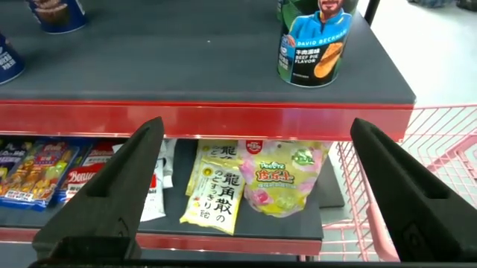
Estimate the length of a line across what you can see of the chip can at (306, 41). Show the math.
Physical size ~ 5.9 cm
Edges: (280, 40), (344, 44)
Size in the image = sqrt((344 - 280)**2 + (44 - 40)**2) = 64 px
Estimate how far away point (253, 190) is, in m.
0.553
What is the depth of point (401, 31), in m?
2.438
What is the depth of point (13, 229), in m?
0.605
